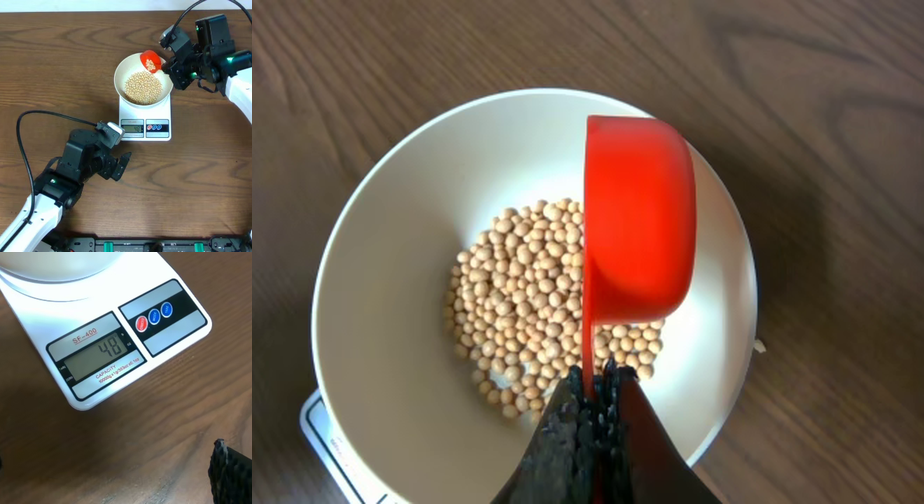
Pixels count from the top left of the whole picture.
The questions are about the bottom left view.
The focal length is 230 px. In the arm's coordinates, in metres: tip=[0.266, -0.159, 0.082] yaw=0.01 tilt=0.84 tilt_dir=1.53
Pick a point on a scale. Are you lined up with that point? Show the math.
Scale: at (85, 357)
Going straight down, the gripper lands at: (99, 464)
Offset right in the image ≈ -0.013 m
Offset up in the image ≈ 0.082 m
Image right, in the arm's axes = (cos(yaw), sin(yaw)) = (cos(0.01), sin(0.01)) = (1.000, 0.010)
Image up, in the arm's axes = (-sin(yaw), cos(yaw)) = (-0.010, 1.000)
Move = offset right × image right + offset up × image up = -0.013 × (1.000, 0.010) + 0.082 × (-0.010, 1.000) = (-0.014, 0.082) m
Target = tip + move = (0.266, -0.159) + (-0.014, 0.082) = (0.252, -0.077) m
Distance to move = √((-0.014)² + 0.082²) = 0.083 m
Lined up (within 0.02 m)? 0.083 ≥ 0.02, so no
